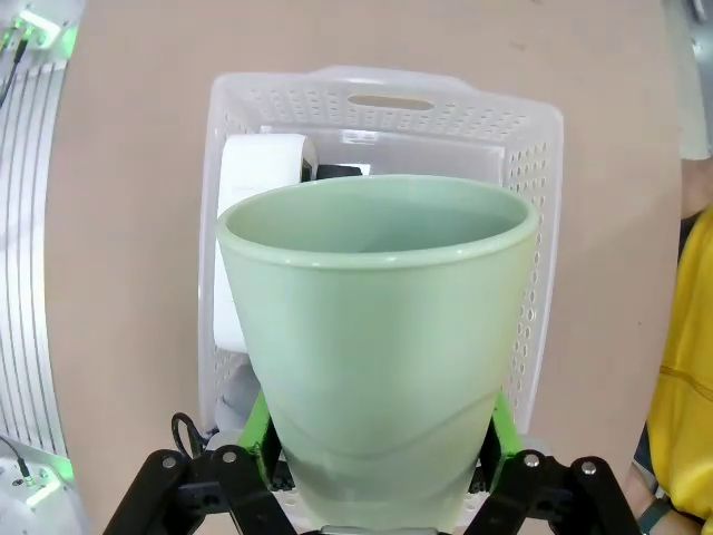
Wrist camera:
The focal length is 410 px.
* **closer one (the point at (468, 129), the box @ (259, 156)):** the box @ (259, 156)
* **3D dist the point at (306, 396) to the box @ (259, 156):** 167 mm
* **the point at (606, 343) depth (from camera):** 275 mm
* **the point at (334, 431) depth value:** 85 mm
